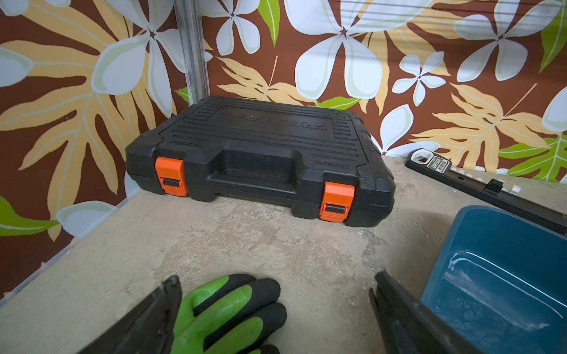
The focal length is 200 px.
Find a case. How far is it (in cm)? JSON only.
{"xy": [260, 153], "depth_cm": 28.0}
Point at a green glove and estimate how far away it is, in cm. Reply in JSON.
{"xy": [226, 309], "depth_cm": 16.8}
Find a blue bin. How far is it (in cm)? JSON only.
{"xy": [497, 276], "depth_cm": 22.1}
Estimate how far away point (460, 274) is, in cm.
22.3
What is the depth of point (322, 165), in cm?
25.2
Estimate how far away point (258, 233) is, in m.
0.260
